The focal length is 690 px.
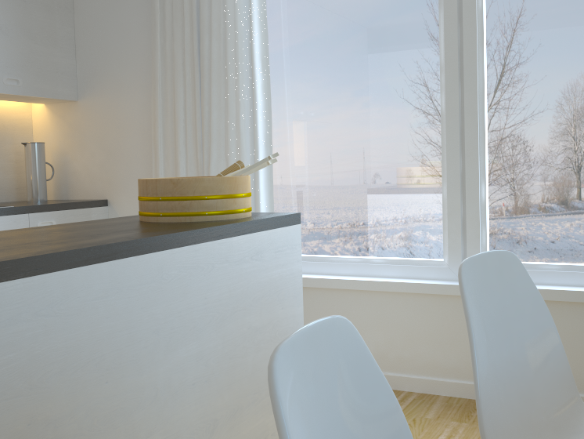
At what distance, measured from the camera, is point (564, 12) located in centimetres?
303

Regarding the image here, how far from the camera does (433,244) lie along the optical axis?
11.1 ft

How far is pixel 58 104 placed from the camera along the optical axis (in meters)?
4.30

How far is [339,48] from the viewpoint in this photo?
11.6ft

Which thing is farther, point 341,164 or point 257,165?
point 341,164

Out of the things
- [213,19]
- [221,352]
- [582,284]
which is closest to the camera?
[221,352]

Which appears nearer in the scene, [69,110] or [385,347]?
[385,347]

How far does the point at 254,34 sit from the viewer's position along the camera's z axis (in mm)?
3560

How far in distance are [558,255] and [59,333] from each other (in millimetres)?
2381

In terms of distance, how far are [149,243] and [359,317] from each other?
1962 mm

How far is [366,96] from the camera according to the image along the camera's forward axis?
3480 millimetres

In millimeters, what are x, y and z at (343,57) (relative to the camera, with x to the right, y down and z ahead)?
(262, -827, 3520)

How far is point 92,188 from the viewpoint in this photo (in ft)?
13.9

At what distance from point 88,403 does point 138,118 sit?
2722 mm

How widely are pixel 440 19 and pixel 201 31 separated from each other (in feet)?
4.12

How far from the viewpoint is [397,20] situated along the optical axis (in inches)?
133

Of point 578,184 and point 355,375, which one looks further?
point 578,184

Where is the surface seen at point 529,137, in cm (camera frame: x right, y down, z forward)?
(109, -37, 314)

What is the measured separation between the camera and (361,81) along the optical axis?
3486mm

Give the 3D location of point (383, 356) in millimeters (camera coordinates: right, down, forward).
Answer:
(454, 679, 3454)

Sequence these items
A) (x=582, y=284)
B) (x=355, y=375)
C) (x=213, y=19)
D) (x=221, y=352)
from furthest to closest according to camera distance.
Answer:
(x=213, y=19) → (x=582, y=284) → (x=221, y=352) → (x=355, y=375)

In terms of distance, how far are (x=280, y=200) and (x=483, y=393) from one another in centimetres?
239

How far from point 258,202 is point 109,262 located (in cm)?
204
